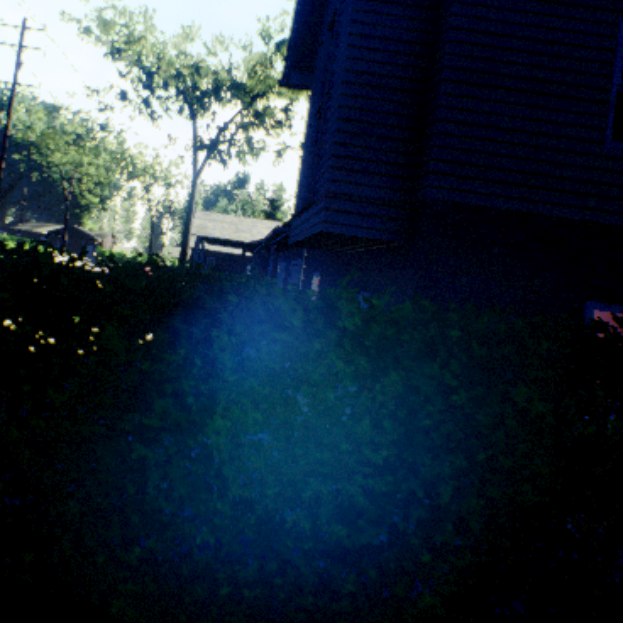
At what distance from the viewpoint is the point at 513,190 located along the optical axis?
702 cm

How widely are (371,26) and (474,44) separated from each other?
53.1 inches

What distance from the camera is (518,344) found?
3905 millimetres

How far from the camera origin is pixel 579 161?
7120 mm

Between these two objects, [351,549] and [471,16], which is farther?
[471,16]

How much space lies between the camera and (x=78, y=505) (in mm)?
3043

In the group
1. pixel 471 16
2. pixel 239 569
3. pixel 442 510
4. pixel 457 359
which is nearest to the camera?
pixel 239 569

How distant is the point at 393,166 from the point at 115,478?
5.54 metres

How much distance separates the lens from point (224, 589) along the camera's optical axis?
10.2 ft

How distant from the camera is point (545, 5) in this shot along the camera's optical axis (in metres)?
6.91

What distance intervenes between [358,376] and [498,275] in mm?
4149

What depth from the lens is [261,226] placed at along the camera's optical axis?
136 feet

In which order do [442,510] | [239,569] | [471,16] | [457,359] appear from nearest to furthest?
[239,569]
[442,510]
[457,359]
[471,16]

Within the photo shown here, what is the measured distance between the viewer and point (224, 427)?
3.18m

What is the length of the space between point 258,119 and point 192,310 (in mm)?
26203

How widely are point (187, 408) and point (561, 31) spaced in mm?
6732

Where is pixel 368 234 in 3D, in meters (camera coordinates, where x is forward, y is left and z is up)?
(7.34, -0.72, 1.05)

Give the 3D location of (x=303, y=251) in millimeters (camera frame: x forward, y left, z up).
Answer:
(16761, 302, 1899)

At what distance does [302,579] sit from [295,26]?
10207 mm

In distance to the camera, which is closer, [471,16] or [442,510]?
[442,510]

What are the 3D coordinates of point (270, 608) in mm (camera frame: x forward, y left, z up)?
(4058, 326, -2058)

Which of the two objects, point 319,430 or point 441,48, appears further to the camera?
point 441,48

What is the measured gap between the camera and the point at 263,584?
11.5 ft
